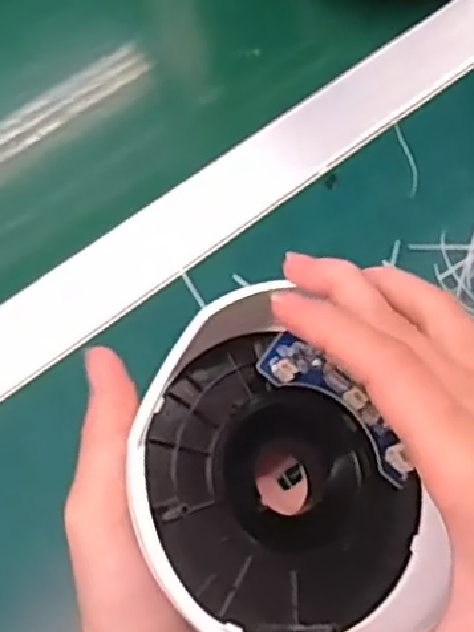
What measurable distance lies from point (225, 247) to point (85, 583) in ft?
0.61

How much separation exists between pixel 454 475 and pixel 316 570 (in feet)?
0.24

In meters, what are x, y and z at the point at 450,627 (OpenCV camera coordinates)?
(0.057, 0.082, 0.217)

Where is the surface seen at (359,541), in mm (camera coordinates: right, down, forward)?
(41, 74, 273)

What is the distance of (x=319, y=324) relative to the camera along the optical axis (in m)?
0.23

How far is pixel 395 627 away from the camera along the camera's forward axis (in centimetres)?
25.9

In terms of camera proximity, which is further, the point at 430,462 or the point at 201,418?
the point at 201,418

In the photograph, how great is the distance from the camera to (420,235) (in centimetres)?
38.8

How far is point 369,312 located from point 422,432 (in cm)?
4.6

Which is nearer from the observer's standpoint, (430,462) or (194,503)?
(430,462)

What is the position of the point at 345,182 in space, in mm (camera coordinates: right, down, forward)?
(55, -66, 404)

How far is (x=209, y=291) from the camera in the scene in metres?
0.39

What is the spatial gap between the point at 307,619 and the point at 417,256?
0.616 ft

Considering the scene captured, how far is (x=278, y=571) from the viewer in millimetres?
259

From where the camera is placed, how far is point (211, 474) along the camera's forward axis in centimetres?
26.2

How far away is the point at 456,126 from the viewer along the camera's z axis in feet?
1.34

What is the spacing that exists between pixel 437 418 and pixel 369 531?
0.248 ft

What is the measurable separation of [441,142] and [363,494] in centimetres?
20.5

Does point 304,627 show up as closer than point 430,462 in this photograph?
No

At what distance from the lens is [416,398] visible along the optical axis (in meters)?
0.22

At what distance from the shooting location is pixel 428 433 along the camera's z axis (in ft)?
0.70
